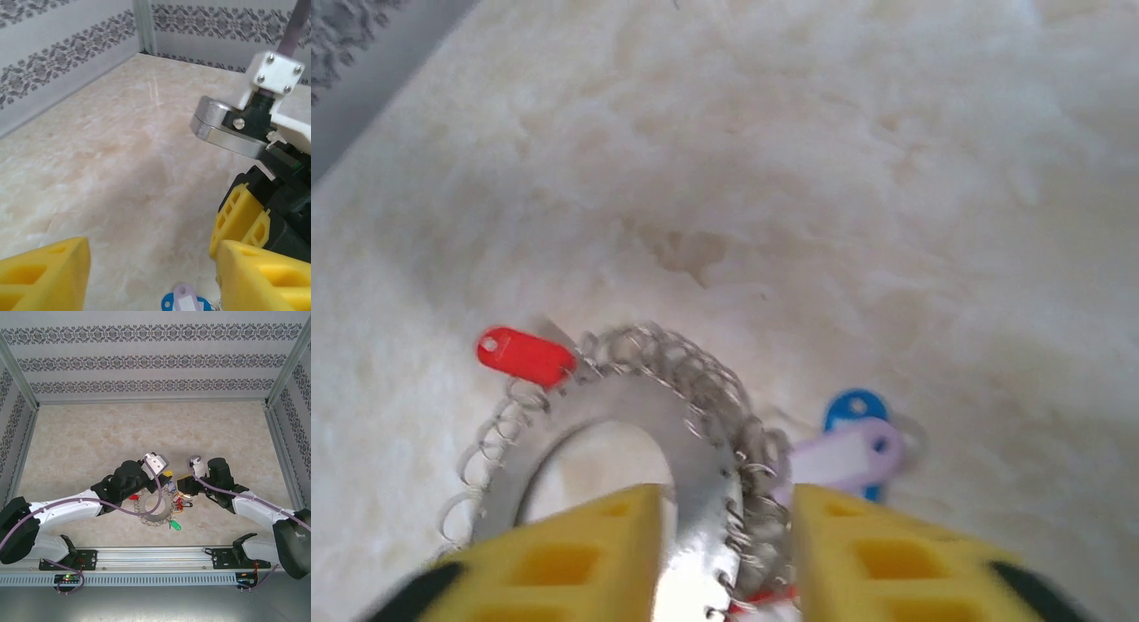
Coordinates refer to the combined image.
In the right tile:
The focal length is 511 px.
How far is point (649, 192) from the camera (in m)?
0.287
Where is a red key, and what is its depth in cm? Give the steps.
Position in the image: (522, 355)
Endpoints: (477, 340), (571, 372)
Apparent size = sqrt((571 - 477)^2 + (372 - 340)^2) = 99 px
True size ≈ 5.1 cm
Distance = focal length * true size / apparent size = 511 * 5.1 / 99 = 26.3 cm
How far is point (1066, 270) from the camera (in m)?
0.171
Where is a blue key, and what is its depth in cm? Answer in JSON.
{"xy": [854, 409], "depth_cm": 18.2}
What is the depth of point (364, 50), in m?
0.575
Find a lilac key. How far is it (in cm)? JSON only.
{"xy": [848, 454], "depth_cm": 17.6}
